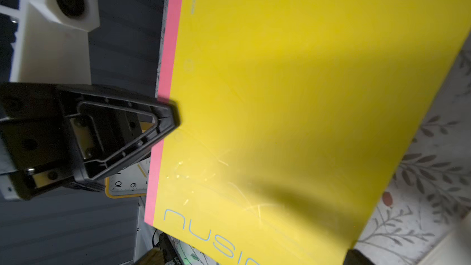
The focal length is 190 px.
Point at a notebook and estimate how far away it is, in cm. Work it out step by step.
Pixel: (285, 103)
Opposite edges: (164, 35), (400, 161)
Span in pixels = sqrt((400 - 164)^2 + (161 - 35)^2) = 268 px
Actual span ≈ 14.4 cm
Depth = focal length * actual span / span in pixels = 190 * 14.4 / 268 = 10.2 cm
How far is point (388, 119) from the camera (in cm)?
7.9
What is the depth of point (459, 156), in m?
0.11
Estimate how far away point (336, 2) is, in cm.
8.2
